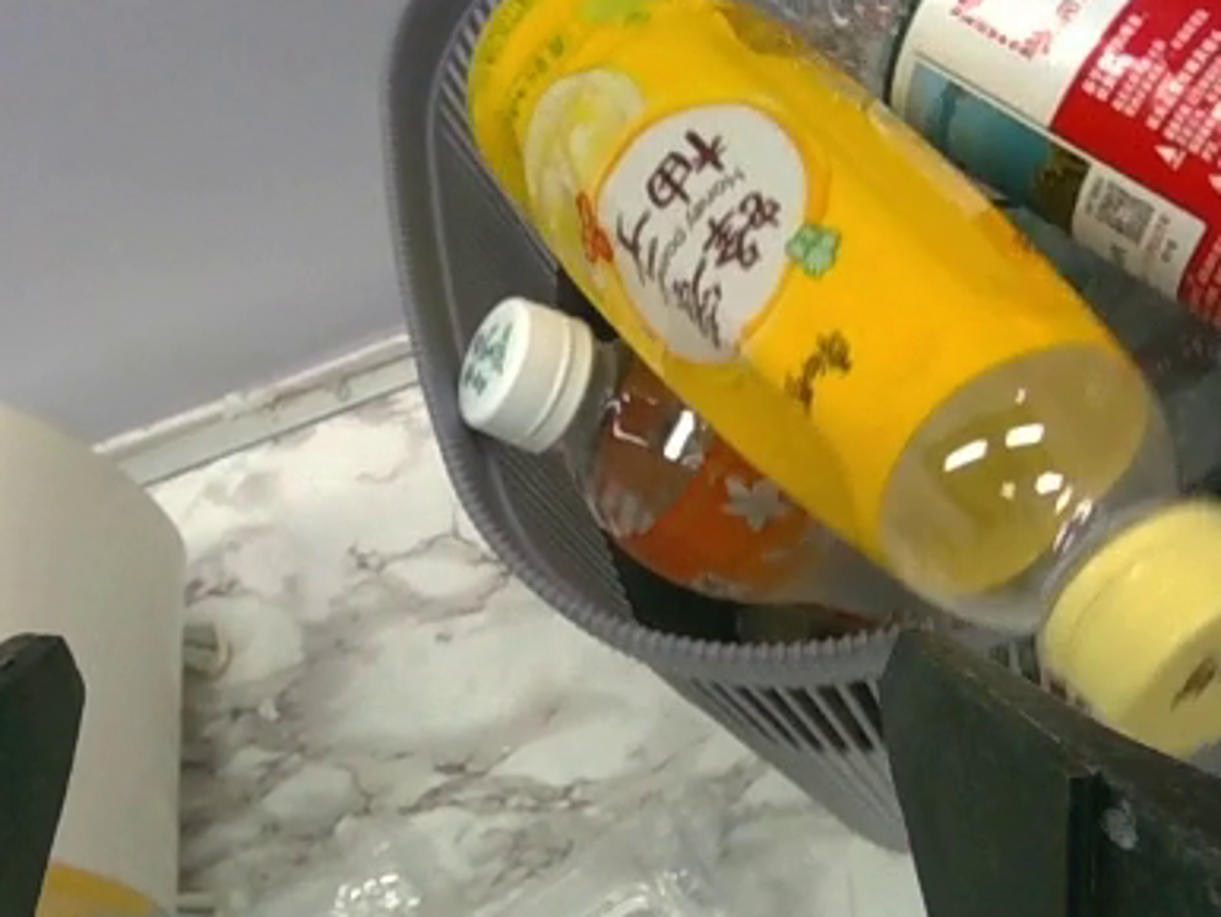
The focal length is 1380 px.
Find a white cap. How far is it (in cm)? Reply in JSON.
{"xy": [529, 358], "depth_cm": 28.5}
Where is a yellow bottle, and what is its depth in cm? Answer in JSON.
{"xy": [798, 264], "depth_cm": 21.8}
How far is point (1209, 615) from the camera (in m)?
0.168
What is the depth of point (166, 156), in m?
0.577
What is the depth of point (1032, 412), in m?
0.191
